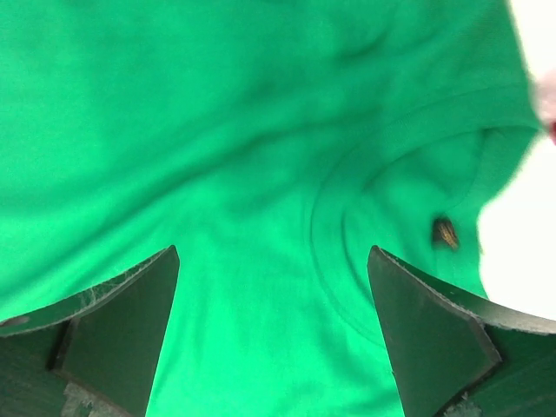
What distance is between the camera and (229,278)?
223 mm

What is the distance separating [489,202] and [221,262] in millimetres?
166

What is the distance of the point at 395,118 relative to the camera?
18.1 cm

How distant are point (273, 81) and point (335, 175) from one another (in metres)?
0.062

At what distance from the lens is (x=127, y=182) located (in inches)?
7.94

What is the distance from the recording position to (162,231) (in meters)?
0.213

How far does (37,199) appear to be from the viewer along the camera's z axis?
209 mm

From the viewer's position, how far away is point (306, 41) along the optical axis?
0.170m

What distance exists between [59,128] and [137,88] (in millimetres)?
54

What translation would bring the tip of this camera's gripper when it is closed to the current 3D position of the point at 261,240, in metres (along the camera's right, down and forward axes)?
(-0.007, -0.002, 0.063)

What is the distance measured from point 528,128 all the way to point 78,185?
25.8 cm

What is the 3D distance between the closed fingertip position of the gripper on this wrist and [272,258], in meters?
0.068

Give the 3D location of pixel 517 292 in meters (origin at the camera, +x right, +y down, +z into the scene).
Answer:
(0.156, 0.054, 0.218)

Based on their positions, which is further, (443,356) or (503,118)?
(503,118)

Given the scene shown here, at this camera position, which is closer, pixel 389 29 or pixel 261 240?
pixel 389 29

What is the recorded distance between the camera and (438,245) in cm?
20.7

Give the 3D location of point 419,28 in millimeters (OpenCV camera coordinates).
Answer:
(70, -89, 165)

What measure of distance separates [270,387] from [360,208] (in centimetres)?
15.5

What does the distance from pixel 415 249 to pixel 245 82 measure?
0.461 ft

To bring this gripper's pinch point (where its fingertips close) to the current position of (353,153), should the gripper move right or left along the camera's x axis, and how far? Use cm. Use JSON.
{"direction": "right", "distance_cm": 4.4}

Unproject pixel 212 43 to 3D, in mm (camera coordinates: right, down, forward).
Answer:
(-33, -85, 172)

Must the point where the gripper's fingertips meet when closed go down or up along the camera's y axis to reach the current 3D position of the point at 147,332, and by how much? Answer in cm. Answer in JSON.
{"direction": "down", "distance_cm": 2.1}

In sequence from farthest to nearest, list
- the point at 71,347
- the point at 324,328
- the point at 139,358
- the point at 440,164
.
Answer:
the point at 324,328 > the point at 440,164 > the point at 139,358 > the point at 71,347

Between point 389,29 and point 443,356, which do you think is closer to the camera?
point 443,356

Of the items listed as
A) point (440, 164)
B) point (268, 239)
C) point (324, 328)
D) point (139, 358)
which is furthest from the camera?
point (324, 328)

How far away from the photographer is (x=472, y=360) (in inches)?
2.81

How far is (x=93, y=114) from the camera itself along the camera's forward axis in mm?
188
